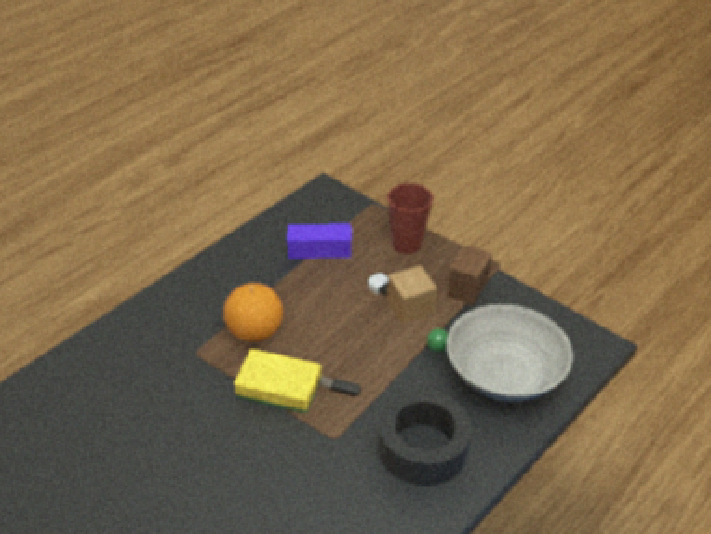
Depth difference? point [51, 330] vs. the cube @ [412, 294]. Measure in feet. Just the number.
2.9
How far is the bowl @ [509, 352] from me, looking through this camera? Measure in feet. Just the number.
4.3
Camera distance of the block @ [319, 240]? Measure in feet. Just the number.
4.7
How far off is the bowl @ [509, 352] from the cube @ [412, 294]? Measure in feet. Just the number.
0.5
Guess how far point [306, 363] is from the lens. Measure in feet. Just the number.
4.1
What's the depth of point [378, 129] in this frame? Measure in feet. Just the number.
9.3
